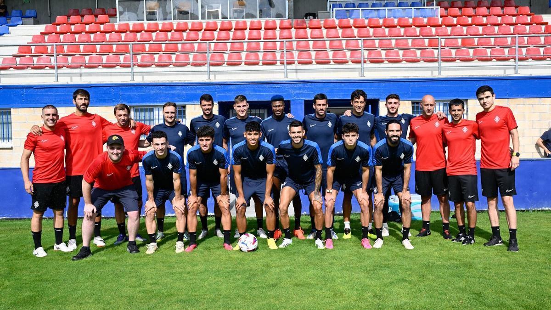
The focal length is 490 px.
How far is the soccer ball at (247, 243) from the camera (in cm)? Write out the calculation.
Edge pixels: (237, 242), (258, 242)
Actual span ≈ 29.1 cm
Span in pixels = 258 - 237 = 21 px
Distance from the camera = focal length · actual span / span in pixels = 490 · 29.1 / 21 = 679.0 cm
